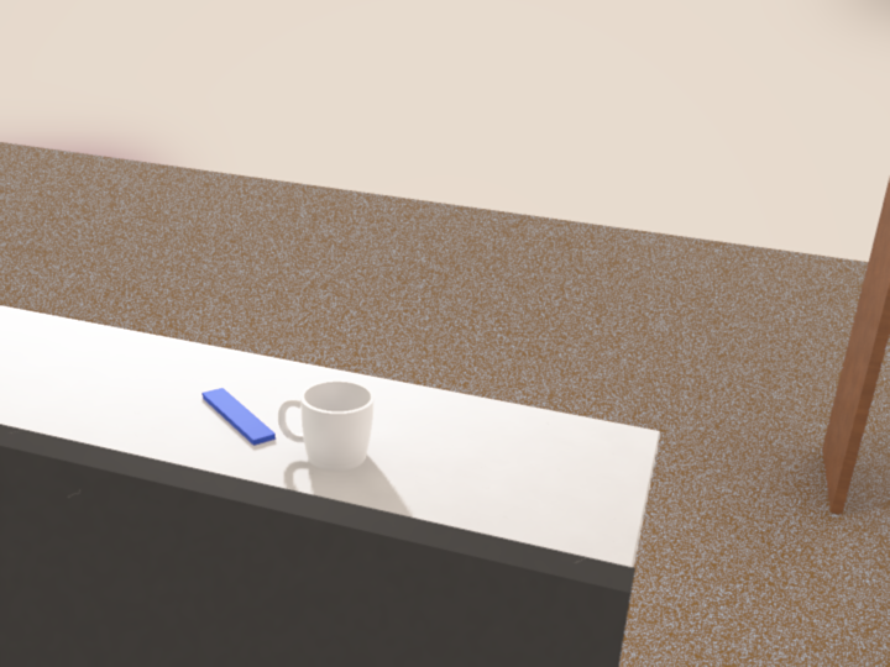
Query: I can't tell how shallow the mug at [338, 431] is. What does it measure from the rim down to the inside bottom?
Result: Approx. 8 cm.
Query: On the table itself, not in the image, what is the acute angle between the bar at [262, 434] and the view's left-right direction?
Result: Approx. 52 degrees.
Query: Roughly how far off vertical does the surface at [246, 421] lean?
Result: Approx. 89 degrees.
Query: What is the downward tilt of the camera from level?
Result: Approx. 23 degrees.
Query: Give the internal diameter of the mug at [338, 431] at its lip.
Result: Approx. 8 cm.
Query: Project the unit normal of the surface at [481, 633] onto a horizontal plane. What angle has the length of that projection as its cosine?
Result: Approx. 0 degrees.
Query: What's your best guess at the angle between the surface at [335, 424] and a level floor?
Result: Approx. 89 degrees.
